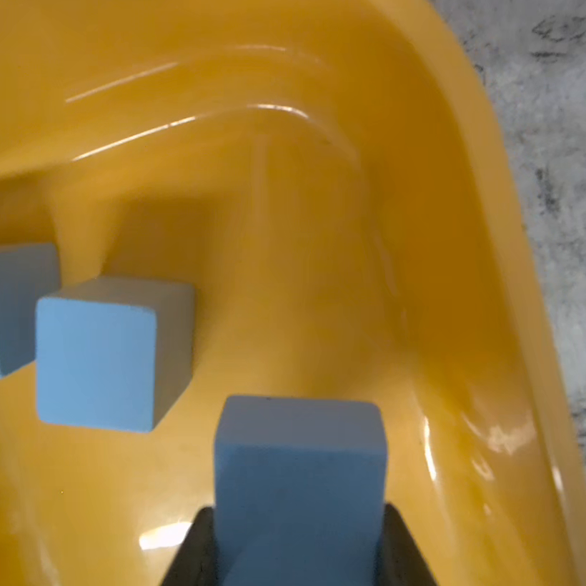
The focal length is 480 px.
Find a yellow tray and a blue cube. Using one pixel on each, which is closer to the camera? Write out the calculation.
Yellow tray: pixel (184, 93), depth ≈ 13.2 cm
Blue cube: pixel (298, 451), depth ≈ 7.8 cm
Depths: 7.8 < 13.2
Closer: blue cube
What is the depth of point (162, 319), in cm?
11.7
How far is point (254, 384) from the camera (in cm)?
14.4
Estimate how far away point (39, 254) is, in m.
0.14
